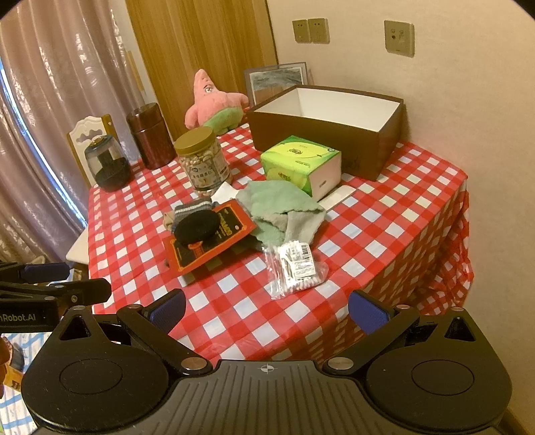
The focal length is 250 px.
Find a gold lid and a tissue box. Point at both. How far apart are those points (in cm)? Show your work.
Gold lid: at (199, 138), depth ~ 48.0 cm
Tissue box: at (311, 165), depth ~ 42.2 cm
Gap in the image plane ~ 23.0 cm
Depth gap = 48.0 - 42.2 = 5.8 cm
Distance = sqrt(gap in the image plane**2 + depth gap**2) = sqrt(23.0**2 + 5.8**2) = 23.7 cm
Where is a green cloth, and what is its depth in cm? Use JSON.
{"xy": [283, 212], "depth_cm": 41.4}
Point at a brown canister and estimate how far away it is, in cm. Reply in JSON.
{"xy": [145, 121], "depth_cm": 61.4}
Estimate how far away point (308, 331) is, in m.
0.317
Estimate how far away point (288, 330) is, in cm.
31.5
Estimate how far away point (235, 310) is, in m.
0.352
